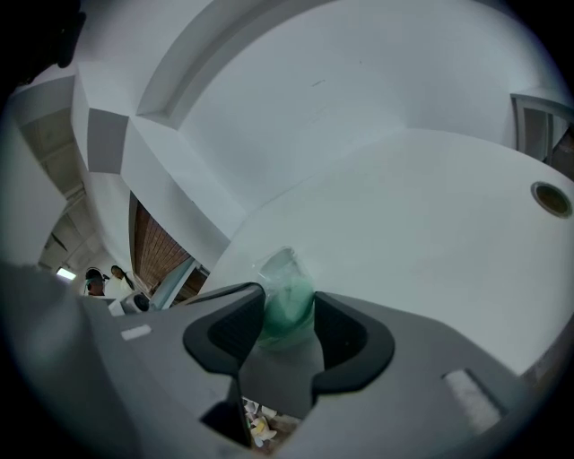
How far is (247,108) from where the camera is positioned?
402 millimetres

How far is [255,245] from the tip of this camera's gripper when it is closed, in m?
0.27

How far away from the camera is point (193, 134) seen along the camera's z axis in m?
0.48

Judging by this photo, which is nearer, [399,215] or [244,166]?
[399,215]

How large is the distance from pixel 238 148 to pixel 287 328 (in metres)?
0.61

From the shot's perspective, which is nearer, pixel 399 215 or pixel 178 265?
pixel 399 215

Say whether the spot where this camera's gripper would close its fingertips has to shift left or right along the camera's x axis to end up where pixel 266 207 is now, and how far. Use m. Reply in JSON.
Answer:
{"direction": "left", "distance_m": 0.084}

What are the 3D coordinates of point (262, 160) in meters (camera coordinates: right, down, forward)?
(-0.106, -0.270, 0.521)

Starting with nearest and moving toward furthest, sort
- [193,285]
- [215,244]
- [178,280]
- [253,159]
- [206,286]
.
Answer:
1. [206,286]
2. [253,159]
3. [215,244]
4. [178,280]
5. [193,285]

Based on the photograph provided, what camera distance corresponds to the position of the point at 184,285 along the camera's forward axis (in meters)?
1.70

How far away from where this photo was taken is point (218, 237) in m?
0.55

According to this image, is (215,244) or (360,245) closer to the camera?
(360,245)

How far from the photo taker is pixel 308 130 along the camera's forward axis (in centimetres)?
43.0

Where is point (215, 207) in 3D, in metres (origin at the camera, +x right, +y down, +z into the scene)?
(-0.308, -0.076, 0.534)

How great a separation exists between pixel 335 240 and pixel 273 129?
0.47 meters

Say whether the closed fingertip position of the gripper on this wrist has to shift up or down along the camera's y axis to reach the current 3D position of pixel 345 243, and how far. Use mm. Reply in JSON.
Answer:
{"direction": "up", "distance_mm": 28}

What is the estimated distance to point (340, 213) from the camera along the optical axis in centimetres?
24.0

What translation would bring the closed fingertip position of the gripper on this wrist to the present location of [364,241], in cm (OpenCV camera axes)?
(10.7, -3.2, 5.5)

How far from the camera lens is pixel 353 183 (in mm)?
291

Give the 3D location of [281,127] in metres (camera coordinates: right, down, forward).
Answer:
(-0.025, -0.362, 0.437)

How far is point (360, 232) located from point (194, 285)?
86.30 inches

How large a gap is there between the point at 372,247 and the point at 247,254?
0.29 meters

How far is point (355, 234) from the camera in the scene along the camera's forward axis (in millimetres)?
181

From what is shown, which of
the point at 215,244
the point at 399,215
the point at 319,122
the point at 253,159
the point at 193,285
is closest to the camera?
the point at 399,215

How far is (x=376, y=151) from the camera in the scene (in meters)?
0.34

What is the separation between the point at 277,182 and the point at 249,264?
0.39 meters

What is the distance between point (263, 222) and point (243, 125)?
0.39 m
